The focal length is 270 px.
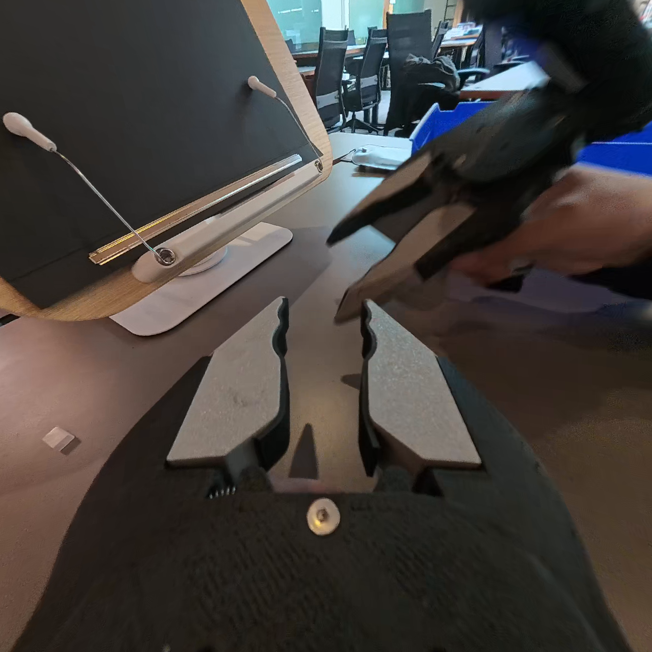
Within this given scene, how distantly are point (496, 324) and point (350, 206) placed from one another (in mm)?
286

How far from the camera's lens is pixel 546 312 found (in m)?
0.24

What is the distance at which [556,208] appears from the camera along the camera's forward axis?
162 millimetres

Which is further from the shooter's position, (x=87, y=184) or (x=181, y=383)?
(x=87, y=184)

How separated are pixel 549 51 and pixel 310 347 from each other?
0.21m

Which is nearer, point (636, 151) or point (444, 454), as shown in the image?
point (444, 454)

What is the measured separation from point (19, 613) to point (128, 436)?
160 mm

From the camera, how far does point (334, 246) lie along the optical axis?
347 millimetres

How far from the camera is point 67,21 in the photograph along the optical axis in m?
0.16

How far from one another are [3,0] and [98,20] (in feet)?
0.15

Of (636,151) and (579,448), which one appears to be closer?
(579,448)

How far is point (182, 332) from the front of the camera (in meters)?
0.26

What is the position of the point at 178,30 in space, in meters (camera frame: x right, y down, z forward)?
(-0.113, -0.225, 0.208)

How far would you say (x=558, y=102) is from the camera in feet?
0.43

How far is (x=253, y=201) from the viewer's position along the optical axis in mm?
221

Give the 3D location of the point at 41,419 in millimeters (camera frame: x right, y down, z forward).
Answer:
(-210, 69, 202)

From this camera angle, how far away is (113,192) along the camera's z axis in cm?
17.0

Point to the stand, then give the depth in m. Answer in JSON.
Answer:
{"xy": [148, 105], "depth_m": 0.189}
